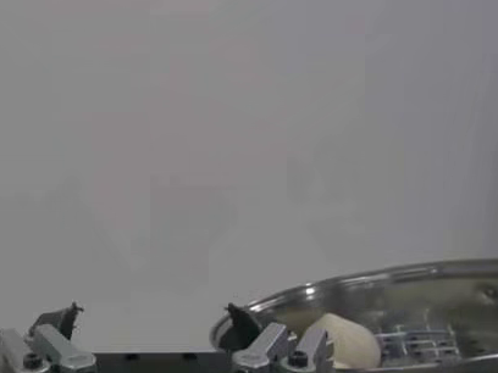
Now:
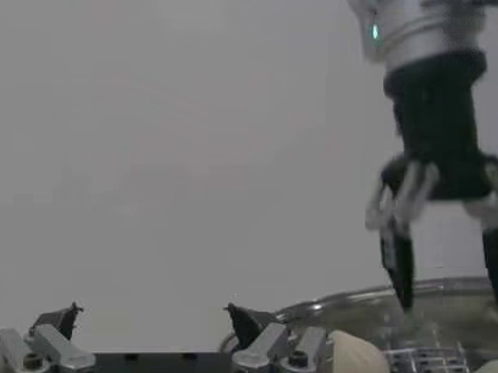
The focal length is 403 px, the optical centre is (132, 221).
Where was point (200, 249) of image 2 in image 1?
[194, 234]
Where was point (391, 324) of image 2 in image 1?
[383, 308]
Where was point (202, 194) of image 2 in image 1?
[196, 179]
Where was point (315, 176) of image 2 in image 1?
[310, 161]
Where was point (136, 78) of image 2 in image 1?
[129, 61]
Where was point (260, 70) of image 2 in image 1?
[256, 53]
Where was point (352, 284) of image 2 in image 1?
[345, 269]
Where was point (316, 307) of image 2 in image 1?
[309, 292]
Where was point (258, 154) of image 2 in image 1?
[252, 139]
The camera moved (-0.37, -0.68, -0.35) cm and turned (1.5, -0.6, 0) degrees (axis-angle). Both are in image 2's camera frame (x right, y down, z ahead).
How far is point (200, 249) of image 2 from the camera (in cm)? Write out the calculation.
Match in image 1: (194, 234)
Lens distortion: small
Without the rotation = (194, 234) rotated by (-1.5, 0.6, 0) degrees = (198, 245)
Disparity in y = 245 - 249 = -4 px, too small to triangulate
Depth ~ 64.2 cm
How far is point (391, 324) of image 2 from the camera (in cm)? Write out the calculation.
Match in image 1: (383, 308)
Lens distortion: small
Without the rotation = (383, 308) rotated by (-1.5, 0.6, 0) degrees = (390, 320)
Disparity in y = 320 - 324 = -4 px, too small to triangulate
Depth ~ 43.2 cm
